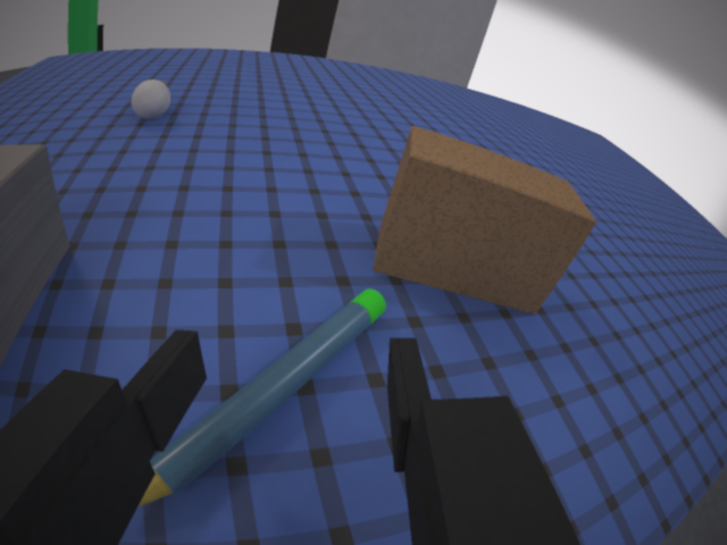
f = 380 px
What depth does the camera see the bulb at x=151, y=99 at in cm? -> Depth: 25.4 centimeters.
Give me the range from the camera to the box at x=478, y=223. Give it in cm. -> About 16.4 centimeters.
Does the gap between the lens and the marker at x=259, y=399 exceed 20 centimeters? (Y/N) -> N.
